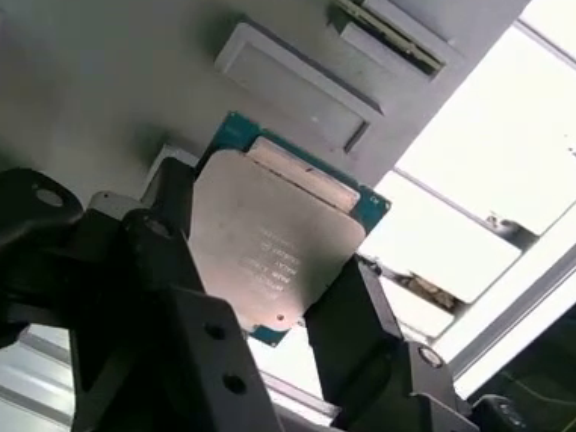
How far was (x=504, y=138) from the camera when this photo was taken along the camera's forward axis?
0.231m

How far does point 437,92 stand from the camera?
0.699ft

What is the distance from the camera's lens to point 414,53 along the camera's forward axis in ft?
0.601

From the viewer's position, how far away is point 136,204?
126 mm

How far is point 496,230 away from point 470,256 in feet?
0.046

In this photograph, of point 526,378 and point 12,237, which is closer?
point 12,237

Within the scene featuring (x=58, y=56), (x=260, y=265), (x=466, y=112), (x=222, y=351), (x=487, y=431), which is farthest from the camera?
(x=466, y=112)

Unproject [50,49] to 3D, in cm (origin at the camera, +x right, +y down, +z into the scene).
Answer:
(-8.1, -5.7, 20.0)

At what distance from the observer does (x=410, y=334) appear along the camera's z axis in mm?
272

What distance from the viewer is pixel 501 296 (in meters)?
0.263

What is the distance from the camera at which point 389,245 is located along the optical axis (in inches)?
9.79

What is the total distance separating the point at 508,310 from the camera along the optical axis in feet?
0.876

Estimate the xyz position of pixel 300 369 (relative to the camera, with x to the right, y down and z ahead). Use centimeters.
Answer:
(0.5, 7.2, 27.8)

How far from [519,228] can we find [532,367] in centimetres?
121.7

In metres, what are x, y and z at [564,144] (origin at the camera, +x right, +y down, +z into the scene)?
(0.101, -0.026, 0.234)

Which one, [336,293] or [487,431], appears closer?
[487,431]

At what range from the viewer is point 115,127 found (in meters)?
0.214

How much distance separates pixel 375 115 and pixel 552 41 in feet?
0.218

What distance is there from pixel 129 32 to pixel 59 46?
0.080ft

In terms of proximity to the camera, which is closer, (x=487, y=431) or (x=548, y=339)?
(x=487, y=431)

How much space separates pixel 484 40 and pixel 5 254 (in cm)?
17.0

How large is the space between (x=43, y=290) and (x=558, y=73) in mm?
192

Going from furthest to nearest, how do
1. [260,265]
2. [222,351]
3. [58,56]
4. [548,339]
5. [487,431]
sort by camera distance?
[548,339] > [58,56] > [260,265] > [487,431] > [222,351]
